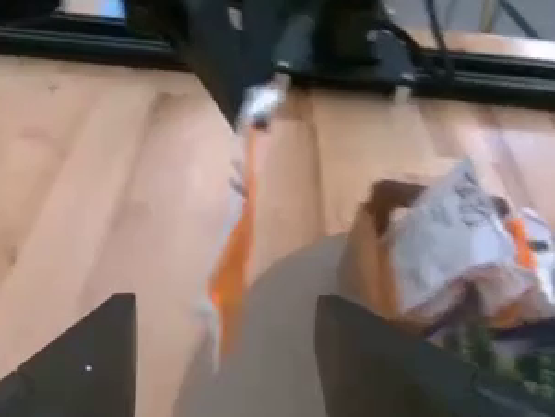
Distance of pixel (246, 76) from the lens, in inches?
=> around 6.6 inches
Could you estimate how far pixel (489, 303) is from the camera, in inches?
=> around 11.0 inches
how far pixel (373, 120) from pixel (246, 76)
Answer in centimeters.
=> around 37.1 centimeters
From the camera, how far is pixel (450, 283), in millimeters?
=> around 277 millimeters
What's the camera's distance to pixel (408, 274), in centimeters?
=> around 28.9 centimeters
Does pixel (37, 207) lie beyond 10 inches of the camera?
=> yes
